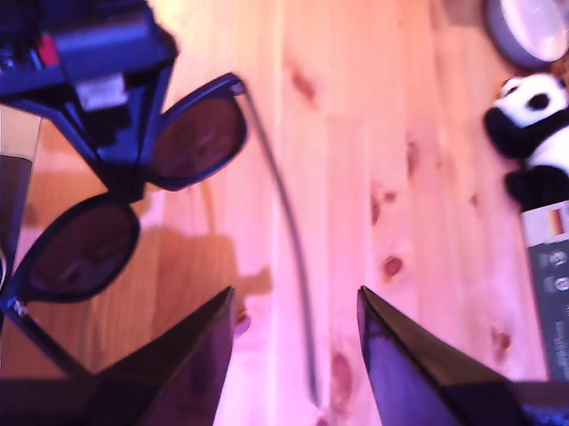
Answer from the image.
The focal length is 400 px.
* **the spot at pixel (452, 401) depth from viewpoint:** 7.1 centimeters
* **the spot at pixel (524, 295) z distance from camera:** 43.7 centimeters
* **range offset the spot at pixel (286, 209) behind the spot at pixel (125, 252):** 14.8 centimeters
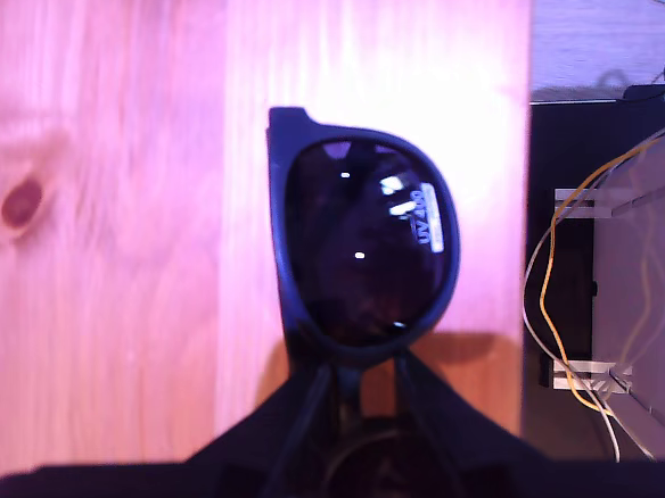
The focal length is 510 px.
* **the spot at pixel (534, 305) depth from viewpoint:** 70.8 centimeters
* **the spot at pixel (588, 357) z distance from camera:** 69.5 centimeters
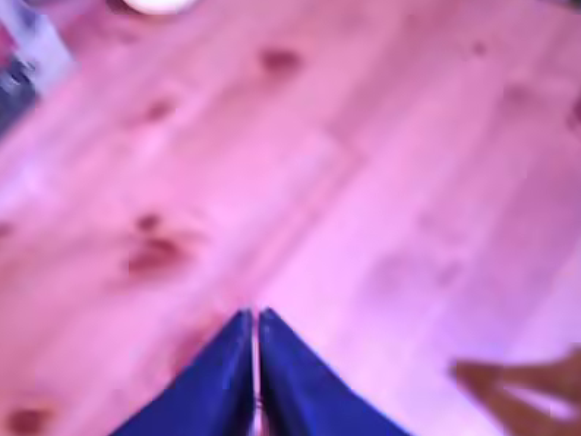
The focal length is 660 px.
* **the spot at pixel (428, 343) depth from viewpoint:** 39.9 centimeters
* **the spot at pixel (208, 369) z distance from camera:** 10.5 centimeters
